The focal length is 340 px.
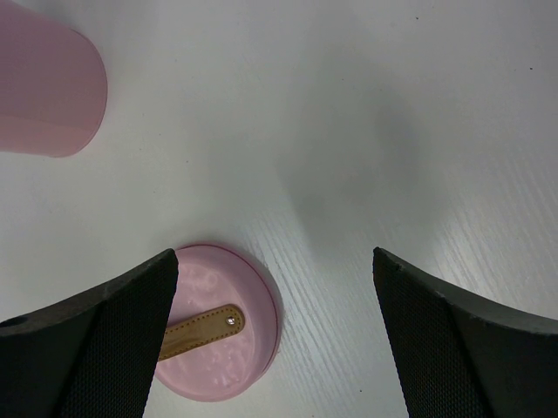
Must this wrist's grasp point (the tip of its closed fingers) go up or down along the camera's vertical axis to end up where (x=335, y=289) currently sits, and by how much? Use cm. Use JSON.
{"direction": "down", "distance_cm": 3.0}

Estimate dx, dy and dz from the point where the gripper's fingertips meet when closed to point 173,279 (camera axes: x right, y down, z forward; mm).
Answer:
(-42, 9, -5)

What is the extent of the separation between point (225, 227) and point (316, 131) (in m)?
0.090

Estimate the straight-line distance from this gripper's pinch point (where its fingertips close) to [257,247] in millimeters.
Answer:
83

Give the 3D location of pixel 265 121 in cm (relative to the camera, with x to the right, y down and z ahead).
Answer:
(-0.8, -5.8, 22.4)

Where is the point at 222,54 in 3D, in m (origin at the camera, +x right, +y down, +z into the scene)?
(-0.037, -0.106, 0.231)

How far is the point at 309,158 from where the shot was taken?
216 millimetres

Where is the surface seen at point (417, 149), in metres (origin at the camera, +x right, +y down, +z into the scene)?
(0.081, -0.035, 0.196)

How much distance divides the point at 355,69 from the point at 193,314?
0.186 meters

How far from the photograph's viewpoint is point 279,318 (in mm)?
229

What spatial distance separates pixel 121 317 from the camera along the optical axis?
96 mm

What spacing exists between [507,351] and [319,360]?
17.6 centimetres

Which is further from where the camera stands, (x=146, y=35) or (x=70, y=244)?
(x=70, y=244)

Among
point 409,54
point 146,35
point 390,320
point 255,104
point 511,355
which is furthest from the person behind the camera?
point 146,35

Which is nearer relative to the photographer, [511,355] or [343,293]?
[511,355]

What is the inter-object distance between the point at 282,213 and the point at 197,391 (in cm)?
13.2

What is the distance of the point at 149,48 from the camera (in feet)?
0.820

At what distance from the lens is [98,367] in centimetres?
8.4

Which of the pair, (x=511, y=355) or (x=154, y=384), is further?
(x=154, y=384)

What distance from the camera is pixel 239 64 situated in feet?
0.747

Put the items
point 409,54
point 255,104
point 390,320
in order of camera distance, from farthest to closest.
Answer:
point 255,104, point 409,54, point 390,320

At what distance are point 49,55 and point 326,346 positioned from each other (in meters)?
0.263

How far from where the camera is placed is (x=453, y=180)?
0.190m

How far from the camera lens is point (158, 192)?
0.835 feet

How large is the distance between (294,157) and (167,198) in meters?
0.101

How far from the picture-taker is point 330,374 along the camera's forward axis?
0.721 feet

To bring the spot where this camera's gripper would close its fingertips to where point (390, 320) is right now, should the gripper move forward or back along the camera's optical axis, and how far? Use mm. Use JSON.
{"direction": "back", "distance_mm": 21}
